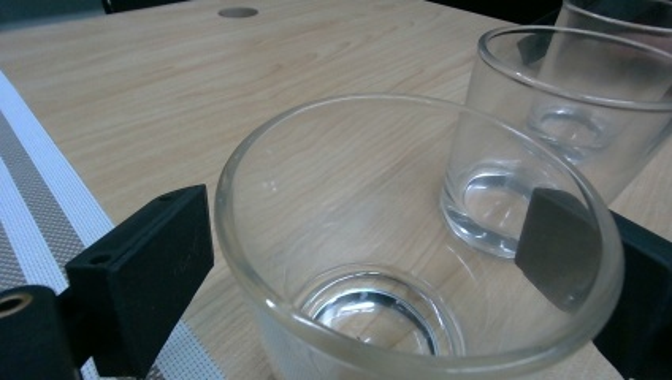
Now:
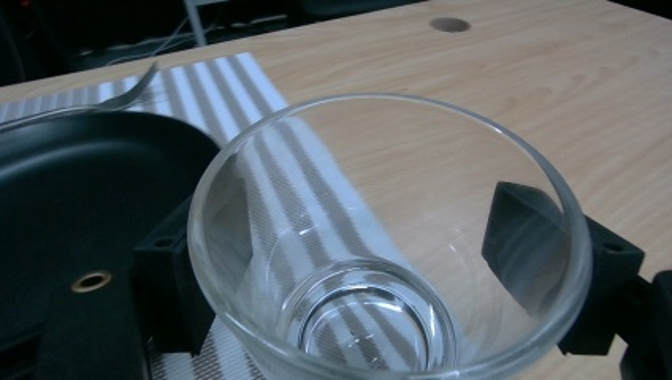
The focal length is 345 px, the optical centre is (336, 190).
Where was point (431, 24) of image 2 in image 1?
[219, 13]
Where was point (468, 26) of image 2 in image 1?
[255, 12]
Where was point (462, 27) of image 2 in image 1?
[248, 14]
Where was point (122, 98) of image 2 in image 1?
out of view
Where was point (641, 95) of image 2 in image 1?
[393, 52]
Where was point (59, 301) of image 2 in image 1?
on the gripper
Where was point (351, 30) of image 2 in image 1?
[128, 22]
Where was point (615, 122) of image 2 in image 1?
[367, 73]
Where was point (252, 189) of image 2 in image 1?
out of view
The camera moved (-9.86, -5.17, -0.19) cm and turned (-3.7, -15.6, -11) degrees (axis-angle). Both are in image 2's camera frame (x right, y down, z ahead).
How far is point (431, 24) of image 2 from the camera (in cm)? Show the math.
In image 1: (219, 13)
Lens distortion: small
With the camera's turn undone = (219, 13) rotated by (3.7, 15.6, 11) degrees = (351, -19)
Disparity in x = 351 - 431 = -80 px
Pixels from centre = 351 - 336 = 15 px
Depth = (focal length * move right - pixels from centre * move ahead) / disparity = (345 * (-9.86) - 15 * (-0.19)) / (-80) = (-3401.7 - (-2.85)) / (-80) = -3398.85 / (-80) = 42.5 cm
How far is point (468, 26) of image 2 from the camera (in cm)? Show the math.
In image 1: (255, 12)
Lens distortion: small
With the camera's turn undone = (255, 12) rotated by (3.7, 15.6, 11) degrees = (387, -18)
Disparity in x = 387 - 468 = -81 px
Pixels from centre = 387 - 336 = 51 px
Depth = (focal length * move right - pixels from centre * move ahead) / disparity = (345 * (-9.86) - 51 * (-0.19)) / (-81) = (-3401.7 - (-9.69)) / (-81) = -3392.01 / (-81) = 41.9 cm
